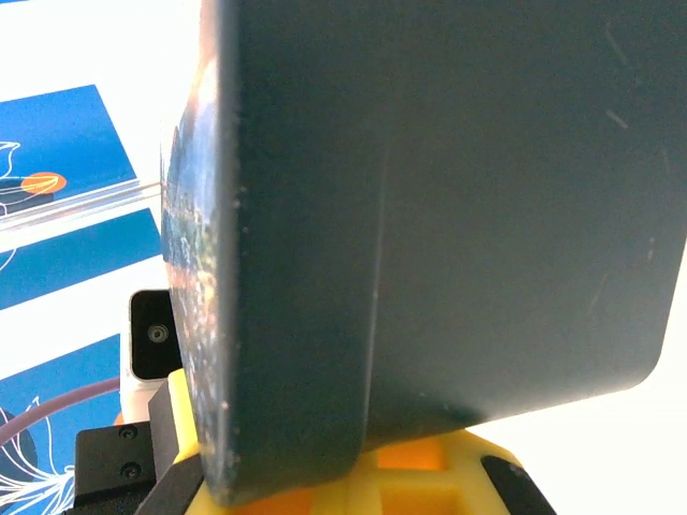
Checking: how far is pixel (570, 493) from my camera right now, in centimetres? Leave out the unit.
16.8
Which is closer to the camera if you compare pixel (113, 261) and pixel (162, 416)?
pixel (162, 416)
What's the depth to pixel (639, 395), in centimetres? Leave out the unit.
12.4
